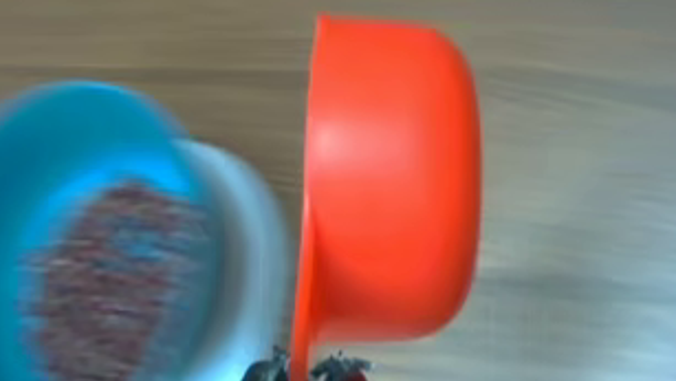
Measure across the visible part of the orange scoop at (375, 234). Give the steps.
True size ~ 2.8 cm
Edge pixels: (303, 229), (476, 242)
Size in the image = sqrt((476 - 303)**2 + (242 - 229)**2) = 173 px
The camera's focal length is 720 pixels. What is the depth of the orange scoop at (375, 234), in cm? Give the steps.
Distance from the camera = focal length * true size / size in the image = 720 * 2.8 / 173 = 11.7 cm
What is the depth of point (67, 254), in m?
0.370
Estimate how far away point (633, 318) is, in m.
0.301
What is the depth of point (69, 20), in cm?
51.3
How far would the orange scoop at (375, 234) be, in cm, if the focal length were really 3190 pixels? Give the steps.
Distance from the camera = focal length * true size / size in the image = 3190 * 2.8 / 173 = 51.6 cm
